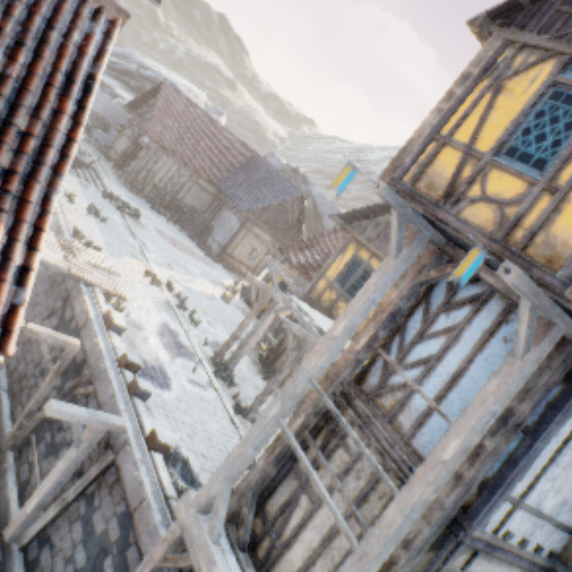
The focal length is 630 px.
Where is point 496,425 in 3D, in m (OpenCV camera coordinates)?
(2.74, 1.70, 8.64)

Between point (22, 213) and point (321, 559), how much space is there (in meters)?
6.93

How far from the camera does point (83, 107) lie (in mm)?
6357

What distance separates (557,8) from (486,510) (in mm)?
7100

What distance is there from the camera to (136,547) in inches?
475

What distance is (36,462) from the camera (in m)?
14.9

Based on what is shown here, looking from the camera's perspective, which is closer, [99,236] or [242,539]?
[242,539]

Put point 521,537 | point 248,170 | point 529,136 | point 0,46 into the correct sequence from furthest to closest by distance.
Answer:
1. point 248,170
2. point 521,537
3. point 529,136
4. point 0,46

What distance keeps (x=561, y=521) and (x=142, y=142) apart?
31.1 meters

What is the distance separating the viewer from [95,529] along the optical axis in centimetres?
1285

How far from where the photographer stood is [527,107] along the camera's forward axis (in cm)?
831

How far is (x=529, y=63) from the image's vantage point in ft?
28.2

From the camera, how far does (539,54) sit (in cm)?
859

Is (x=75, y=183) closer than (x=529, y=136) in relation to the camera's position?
No

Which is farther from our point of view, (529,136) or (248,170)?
(248,170)

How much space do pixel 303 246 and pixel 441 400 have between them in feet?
72.9

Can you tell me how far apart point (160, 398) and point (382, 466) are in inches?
295

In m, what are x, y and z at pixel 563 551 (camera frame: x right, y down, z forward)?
(4.13, 3.79, 10.26)

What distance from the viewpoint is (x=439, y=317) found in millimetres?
10358

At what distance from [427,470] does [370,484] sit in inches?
71.1

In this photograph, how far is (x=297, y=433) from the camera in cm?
1099

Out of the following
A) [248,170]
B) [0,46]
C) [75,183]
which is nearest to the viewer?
[0,46]

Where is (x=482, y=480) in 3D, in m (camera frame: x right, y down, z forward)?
(2.59, 2.43, 8.88)
